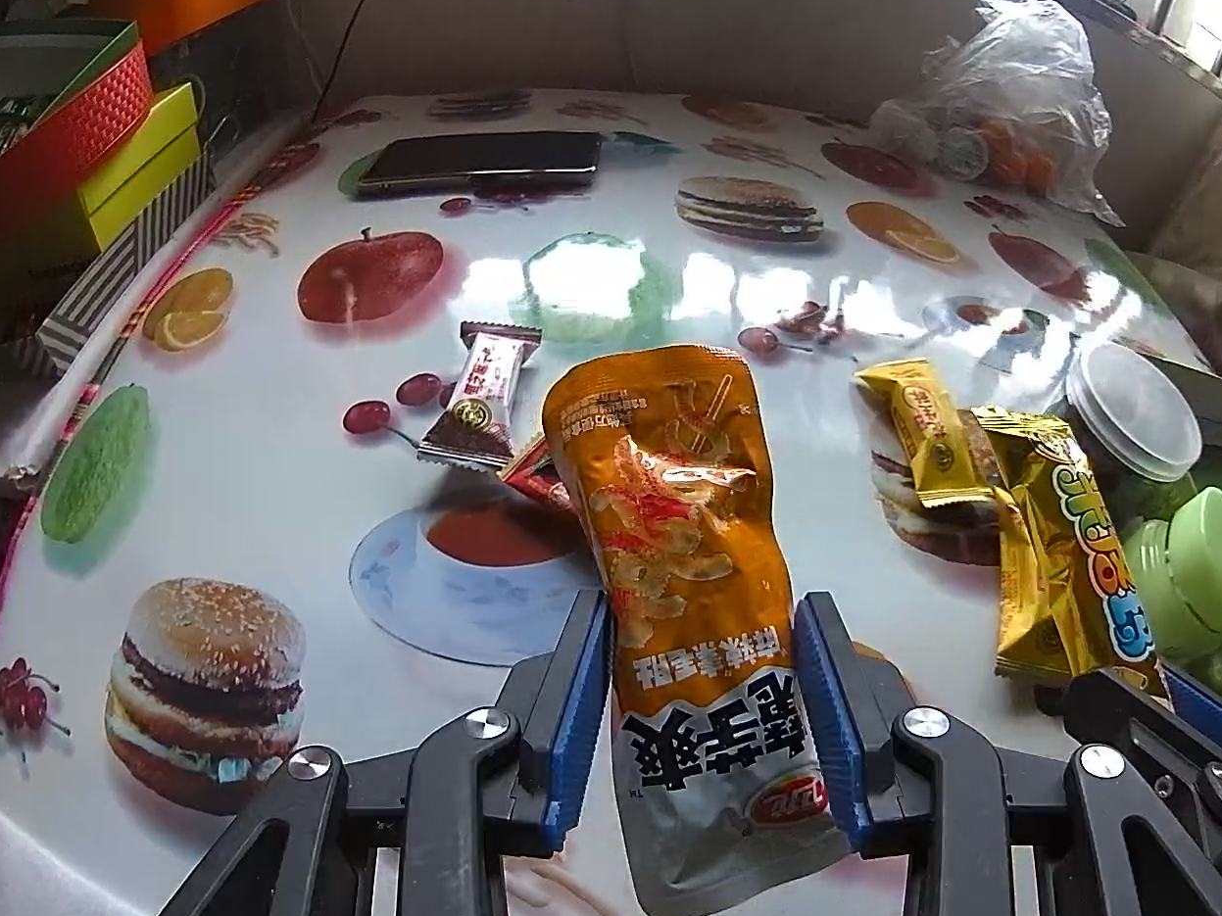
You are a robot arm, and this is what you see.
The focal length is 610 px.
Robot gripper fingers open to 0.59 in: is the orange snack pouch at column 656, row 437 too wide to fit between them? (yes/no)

Yes.

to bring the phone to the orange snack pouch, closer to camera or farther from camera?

closer

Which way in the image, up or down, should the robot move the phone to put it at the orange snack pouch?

down

